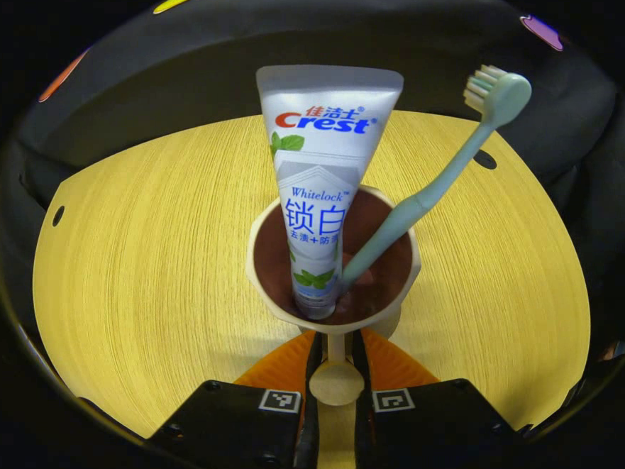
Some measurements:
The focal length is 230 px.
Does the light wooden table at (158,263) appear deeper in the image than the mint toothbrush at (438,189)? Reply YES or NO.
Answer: YES
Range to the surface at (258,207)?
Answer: 0.292 meters
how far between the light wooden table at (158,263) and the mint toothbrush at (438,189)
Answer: 0.330 meters
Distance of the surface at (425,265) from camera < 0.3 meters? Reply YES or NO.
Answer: YES
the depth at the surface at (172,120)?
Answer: 0.303 meters
